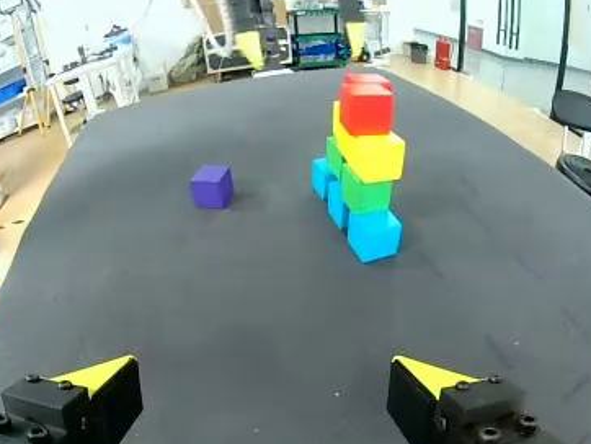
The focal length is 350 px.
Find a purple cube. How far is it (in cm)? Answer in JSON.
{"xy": [213, 180], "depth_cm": 30.9}
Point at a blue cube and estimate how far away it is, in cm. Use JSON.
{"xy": [373, 235], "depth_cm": 24.4}
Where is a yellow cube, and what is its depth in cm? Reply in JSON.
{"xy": [373, 155], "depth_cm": 22.0}
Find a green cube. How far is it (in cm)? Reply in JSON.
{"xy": [366, 196], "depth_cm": 24.0}
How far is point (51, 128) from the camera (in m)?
3.212
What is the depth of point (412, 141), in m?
0.415
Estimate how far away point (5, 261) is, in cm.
148.5
